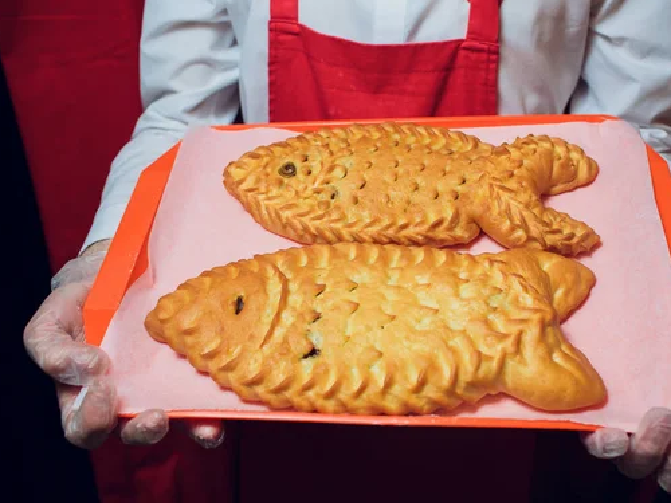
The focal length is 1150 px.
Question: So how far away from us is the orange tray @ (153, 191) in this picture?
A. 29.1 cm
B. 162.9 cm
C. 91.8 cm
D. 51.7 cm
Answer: C.

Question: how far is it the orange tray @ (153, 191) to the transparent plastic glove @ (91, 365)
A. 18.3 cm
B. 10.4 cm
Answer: A.

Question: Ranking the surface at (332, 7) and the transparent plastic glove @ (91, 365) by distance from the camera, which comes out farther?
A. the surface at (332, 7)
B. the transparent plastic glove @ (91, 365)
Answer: A.

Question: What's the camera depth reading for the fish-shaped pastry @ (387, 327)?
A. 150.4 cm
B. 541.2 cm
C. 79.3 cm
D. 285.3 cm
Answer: C.

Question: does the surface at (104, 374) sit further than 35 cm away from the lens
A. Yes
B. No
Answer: A.

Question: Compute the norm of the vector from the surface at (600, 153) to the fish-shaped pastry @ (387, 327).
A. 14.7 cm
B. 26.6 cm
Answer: B.

